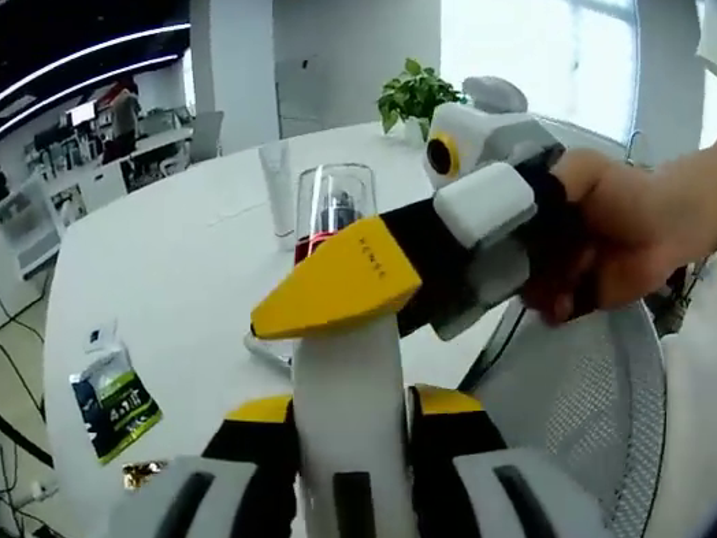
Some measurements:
### Tell me the distance from the camera to the spot at 387,356. Measure in centimetres. Leave out the unit.
9.2

### From the camera's point of view, which is nearer: the spot at 448,129 or the spot at 219,366?
spot at 448,129

### What's the straight distance from the spot at 367,148 over to the spot at 219,366 (centimetres)? Leave out the unit.
99.3

### From this vantage point, how far off is the spot at 367,148 (centimetres)? Leave out the unit.
107.3

### Is the spot at 335,69 farther from the camera than the spot at 193,149, or is it the other way around?
spot at 335,69

### Depth to the spot at 277,136, please. Measure in centimetres. Leave out the unit.
293.0

